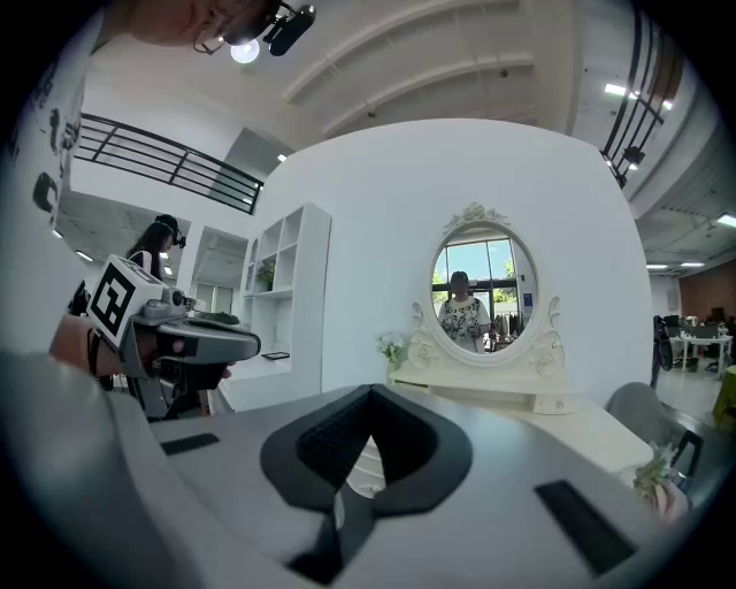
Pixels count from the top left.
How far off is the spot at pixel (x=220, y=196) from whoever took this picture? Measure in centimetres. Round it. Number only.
254
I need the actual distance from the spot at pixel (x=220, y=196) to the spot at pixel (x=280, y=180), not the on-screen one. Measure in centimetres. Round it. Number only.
166
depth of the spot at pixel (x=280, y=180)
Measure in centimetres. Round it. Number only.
218
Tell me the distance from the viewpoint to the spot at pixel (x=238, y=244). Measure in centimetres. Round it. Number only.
272
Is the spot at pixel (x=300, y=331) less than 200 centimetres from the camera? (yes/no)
yes
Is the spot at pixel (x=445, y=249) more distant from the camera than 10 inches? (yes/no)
yes
